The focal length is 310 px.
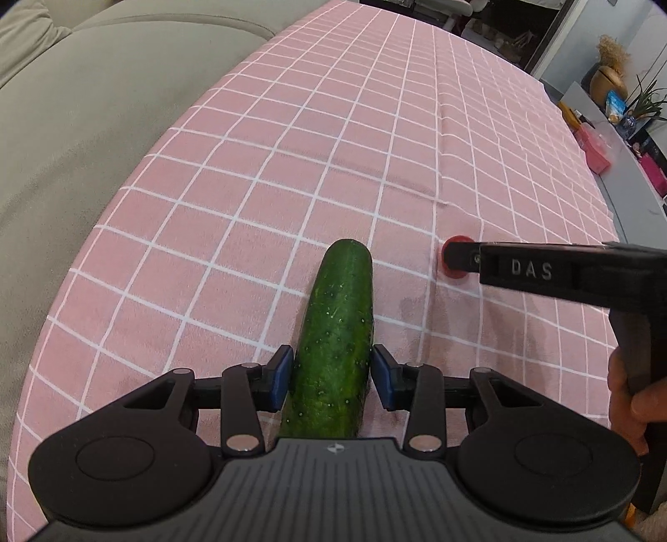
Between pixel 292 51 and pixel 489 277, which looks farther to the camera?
pixel 292 51

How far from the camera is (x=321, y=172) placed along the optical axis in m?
0.239

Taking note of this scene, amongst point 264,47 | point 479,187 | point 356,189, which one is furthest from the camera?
point 264,47

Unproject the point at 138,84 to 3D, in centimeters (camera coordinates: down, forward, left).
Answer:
(-23.6, 26.5, 24.0)

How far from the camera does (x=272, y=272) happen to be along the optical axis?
0.192m

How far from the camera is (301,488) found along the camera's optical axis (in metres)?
0.047

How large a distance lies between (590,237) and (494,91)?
1.047 ft

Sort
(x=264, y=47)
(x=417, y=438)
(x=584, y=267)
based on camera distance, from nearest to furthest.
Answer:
(x=417, y=438)
(x=584, y=267)
(x=264, y=47)

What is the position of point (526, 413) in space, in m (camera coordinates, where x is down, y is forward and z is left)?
(0.035, 0.063, -0.048)

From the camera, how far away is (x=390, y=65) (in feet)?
1.232

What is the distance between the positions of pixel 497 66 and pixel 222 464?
33.23 inches

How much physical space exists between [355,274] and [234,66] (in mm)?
361

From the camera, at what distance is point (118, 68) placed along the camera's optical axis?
0.273m

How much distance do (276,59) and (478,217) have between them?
314mm

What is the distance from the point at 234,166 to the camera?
22.6 cm

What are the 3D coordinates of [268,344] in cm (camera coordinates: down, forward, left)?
(3.8, 17.1, 3.8)

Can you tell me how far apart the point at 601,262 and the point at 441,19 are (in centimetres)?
239.6

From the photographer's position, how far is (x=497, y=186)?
0.944 feet

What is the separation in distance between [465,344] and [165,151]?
280 mm

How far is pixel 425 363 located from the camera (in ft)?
0.606

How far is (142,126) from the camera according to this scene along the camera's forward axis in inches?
9.44

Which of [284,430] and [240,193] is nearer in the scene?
[284,430]
